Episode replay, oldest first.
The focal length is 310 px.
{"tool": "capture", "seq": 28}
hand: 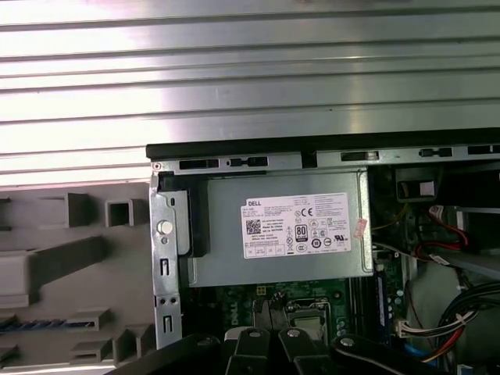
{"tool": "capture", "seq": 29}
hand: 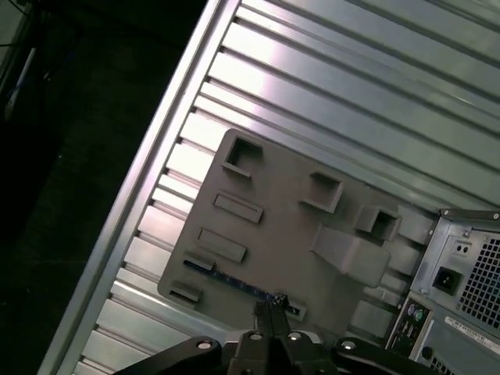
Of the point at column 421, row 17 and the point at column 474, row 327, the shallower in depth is the point at column 474, row 327.
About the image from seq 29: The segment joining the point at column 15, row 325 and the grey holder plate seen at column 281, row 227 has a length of 126.9 cm.
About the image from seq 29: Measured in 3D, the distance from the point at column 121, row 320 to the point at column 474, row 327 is 35.2 cm.
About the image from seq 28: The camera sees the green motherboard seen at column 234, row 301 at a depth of 35.9 cm.
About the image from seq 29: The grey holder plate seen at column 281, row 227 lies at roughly 35.4 cm from the camera.
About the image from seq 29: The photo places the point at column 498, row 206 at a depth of 36.3 cm.
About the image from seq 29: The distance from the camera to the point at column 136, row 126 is 115.4 cm.
